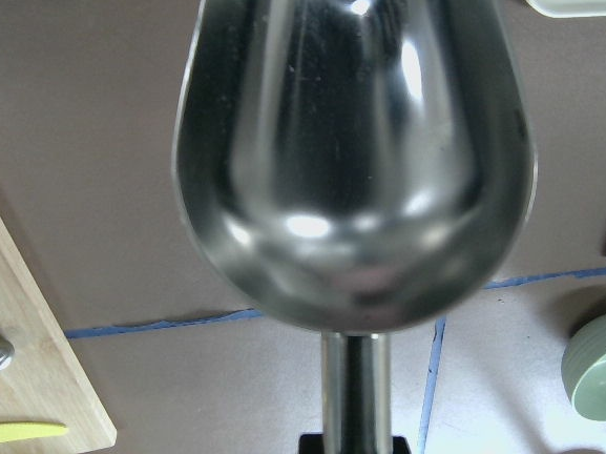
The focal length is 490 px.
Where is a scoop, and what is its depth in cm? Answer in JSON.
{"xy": [354, 149], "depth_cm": 14.4}
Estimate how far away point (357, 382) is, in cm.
11.3
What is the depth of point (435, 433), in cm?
57.2
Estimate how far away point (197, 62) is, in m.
0.15
